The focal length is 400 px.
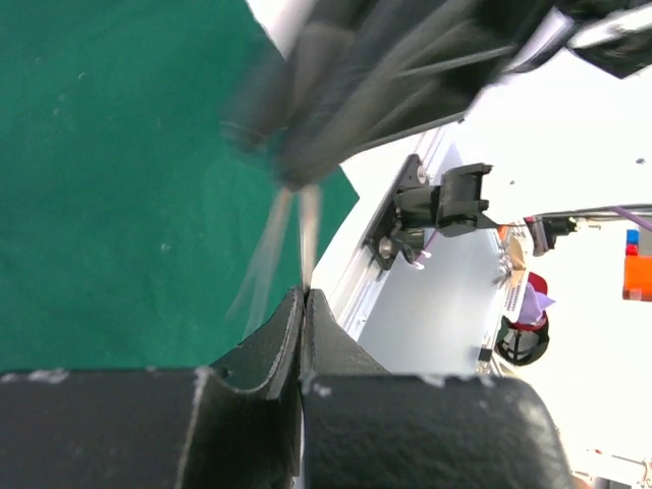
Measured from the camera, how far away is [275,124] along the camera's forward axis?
102 mm

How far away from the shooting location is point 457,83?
0.133 meters

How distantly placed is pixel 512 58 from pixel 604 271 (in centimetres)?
160.5

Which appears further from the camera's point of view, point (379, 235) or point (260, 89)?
point (379, 235)

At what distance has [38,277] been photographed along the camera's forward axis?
256 millimetres

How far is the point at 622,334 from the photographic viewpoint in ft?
4.375

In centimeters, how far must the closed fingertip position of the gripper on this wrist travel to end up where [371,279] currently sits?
41.4

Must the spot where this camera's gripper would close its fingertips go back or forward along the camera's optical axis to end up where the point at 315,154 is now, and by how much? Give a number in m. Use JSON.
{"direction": "back", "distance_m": 0.049}

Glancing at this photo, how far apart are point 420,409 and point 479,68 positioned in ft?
0.417

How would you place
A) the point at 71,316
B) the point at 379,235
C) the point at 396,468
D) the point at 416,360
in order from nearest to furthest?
the point at 396,468 → the point at 71,316 → the point at 379,235 → the point at 416,360

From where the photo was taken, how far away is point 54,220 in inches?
10.35

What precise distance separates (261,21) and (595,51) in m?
0.312

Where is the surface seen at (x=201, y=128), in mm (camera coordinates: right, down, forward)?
(-106, -104, 346)

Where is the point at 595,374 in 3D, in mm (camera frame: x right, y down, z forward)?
(919, 424, 1339)

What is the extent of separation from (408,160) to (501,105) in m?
0.267

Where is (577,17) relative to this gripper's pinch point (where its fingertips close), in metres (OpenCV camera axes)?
(0.120, -0.122, 0.030)

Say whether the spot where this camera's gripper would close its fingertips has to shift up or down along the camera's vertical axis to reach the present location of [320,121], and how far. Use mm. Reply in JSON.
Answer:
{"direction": "up", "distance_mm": 48}

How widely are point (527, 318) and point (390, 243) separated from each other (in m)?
1.006

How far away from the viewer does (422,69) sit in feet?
0.389

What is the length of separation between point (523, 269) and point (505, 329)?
23.3 centimetres

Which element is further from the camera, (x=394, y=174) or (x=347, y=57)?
(x=394, y=174)

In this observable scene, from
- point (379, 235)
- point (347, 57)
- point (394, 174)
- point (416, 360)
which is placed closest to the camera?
point (347, 57)

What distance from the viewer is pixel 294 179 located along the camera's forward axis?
0.104m

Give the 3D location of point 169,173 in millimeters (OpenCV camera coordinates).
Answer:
(-125, -61, 324)

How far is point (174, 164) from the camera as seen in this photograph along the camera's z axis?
0.328 m

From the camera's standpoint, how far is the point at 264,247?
40.2cm

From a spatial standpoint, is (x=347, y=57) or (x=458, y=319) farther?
(x=458, y=319)
